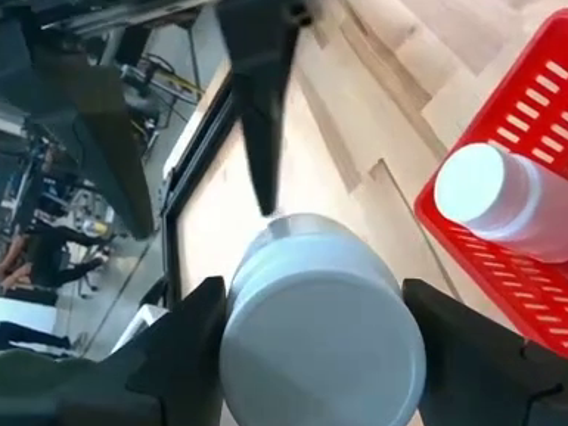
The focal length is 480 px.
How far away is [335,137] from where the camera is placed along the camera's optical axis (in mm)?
436

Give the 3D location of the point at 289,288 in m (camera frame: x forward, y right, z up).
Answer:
(0.081, 0.001, -0.013)

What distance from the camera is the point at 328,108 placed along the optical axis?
459 mm

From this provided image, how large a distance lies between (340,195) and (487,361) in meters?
0.339

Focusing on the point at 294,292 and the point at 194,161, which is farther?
the point at 194,161

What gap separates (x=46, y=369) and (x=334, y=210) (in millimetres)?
245

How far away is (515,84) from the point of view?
0.743ft

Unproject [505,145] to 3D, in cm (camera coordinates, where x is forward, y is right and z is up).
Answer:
(24.0, 11.0, 3.4)

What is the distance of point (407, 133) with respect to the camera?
357 millimetres

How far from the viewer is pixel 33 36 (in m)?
0.171

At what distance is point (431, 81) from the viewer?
1.152ft

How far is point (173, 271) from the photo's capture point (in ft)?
2.170

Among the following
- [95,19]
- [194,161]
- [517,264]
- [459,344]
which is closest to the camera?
[459,344]

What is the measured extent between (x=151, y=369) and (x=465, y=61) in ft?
1.065

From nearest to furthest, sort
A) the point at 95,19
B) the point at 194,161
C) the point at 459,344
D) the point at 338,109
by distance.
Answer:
the point at 459,344 → the point at 95,19 → the point at 338,109 → the point at 194,161

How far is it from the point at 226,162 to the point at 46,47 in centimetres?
46.7

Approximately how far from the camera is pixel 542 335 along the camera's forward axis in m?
0.186

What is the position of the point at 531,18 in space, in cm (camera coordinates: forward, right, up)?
(29.1, 15.0, 11.8)

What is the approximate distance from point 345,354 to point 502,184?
14.2 centimetres

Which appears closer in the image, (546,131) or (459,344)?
(459,344)

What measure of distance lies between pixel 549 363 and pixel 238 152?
56.6 cm

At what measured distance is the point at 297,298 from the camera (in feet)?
0.266

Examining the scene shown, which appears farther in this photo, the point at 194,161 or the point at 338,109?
the point at 194,161
